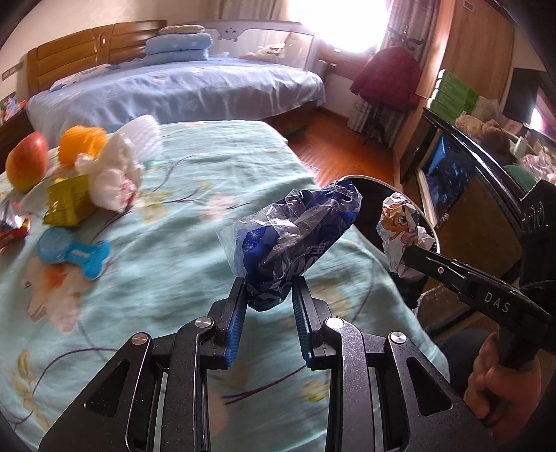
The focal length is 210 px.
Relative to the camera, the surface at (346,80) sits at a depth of 190.0 centimeters.
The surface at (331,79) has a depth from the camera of 199.1 centimeters.
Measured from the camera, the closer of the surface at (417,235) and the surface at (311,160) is the surface at (417,235).
